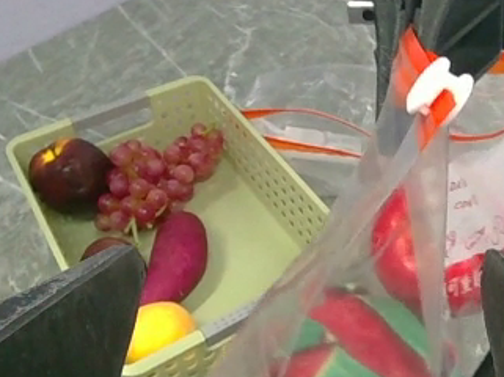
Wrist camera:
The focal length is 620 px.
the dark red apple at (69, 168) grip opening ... 7 cm
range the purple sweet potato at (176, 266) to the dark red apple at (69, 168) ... 14 cm
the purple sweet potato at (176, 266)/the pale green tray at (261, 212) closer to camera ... the purple sweet potato
